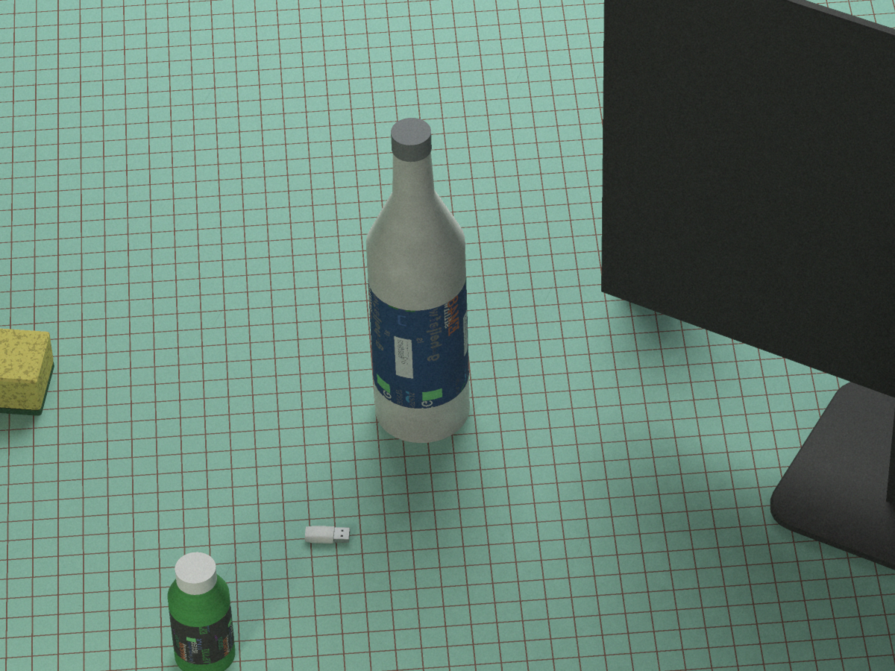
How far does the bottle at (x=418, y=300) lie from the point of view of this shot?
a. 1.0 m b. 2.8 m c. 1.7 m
b
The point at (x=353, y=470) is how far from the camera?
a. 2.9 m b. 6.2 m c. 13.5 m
a
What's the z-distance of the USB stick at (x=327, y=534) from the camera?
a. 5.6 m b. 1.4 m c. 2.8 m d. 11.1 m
c
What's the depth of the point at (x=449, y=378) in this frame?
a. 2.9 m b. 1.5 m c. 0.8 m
a
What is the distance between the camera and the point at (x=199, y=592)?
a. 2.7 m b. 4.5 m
a
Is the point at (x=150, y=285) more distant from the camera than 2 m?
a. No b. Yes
b
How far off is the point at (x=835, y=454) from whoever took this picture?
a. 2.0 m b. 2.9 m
b
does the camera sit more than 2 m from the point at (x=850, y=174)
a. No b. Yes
b
